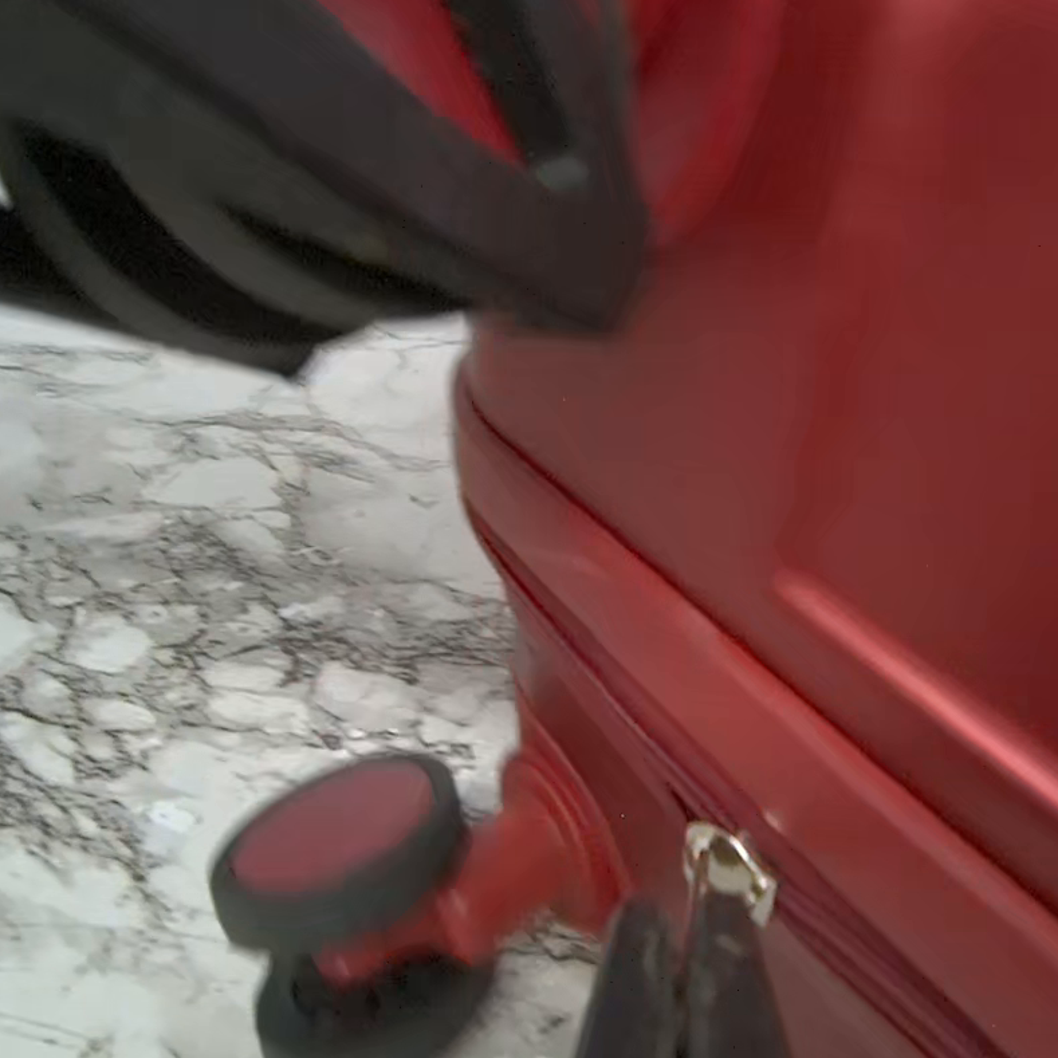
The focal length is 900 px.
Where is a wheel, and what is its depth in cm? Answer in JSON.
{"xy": [343, 1038], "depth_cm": 20.0}
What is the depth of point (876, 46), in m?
0.094
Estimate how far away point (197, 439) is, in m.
0.428
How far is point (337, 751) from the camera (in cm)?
28.7
